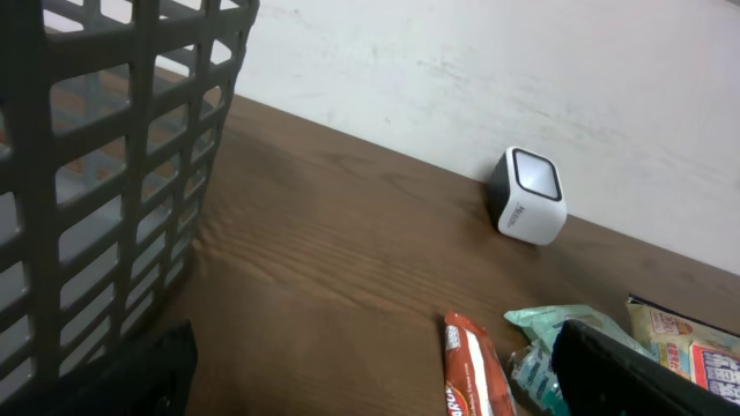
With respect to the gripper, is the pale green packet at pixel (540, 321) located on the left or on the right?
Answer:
right
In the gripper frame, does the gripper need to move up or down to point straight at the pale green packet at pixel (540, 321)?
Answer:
down
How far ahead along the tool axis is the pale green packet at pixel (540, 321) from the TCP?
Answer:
0.204 meters
